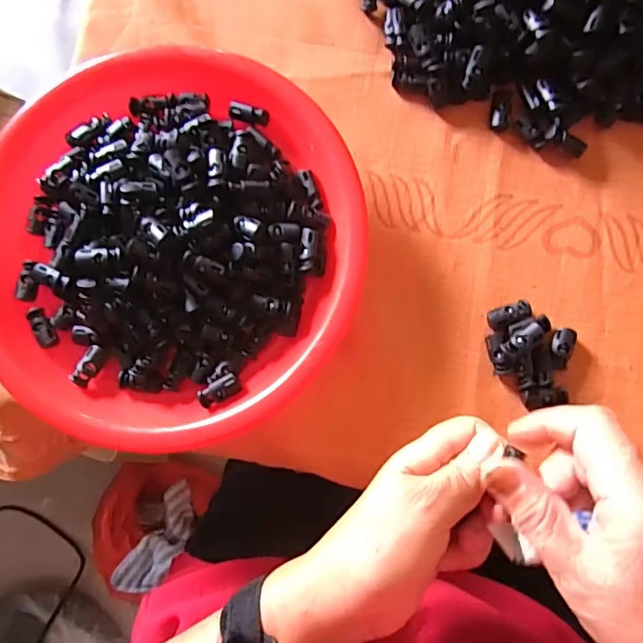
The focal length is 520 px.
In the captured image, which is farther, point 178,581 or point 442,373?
point 178,581

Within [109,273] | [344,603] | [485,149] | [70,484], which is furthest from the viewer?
[70,484]

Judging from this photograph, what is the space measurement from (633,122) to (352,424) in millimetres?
279

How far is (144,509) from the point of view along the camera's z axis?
80.3 cm

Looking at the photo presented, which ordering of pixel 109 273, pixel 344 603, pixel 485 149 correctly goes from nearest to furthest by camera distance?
pixel 344 603, pixel 109 273, pixel 485 149

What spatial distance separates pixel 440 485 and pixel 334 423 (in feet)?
0.35

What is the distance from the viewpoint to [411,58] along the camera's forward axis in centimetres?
36.1

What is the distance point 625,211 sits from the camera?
1.146ft

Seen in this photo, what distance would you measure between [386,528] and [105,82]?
32.9cm

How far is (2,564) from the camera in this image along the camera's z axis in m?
0.91

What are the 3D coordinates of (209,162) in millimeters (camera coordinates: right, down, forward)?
(-71, -101, 330)

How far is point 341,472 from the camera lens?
1.154ft

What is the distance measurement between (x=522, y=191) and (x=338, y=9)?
0.19 metres

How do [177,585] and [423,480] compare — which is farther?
[177,585]

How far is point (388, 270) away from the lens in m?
0.36

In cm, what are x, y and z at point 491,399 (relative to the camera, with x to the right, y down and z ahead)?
(11.0, 5.0, 33.8)

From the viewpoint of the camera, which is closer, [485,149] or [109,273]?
[109,273]

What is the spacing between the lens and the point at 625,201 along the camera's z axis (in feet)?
1.15

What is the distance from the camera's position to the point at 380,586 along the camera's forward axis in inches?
9.60

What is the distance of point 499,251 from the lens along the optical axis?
0.35m

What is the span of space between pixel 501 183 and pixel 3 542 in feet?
3.27

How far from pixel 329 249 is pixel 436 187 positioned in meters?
0.09

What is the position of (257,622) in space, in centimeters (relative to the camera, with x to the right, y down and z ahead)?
(-3.2, 14.9, 25.8)
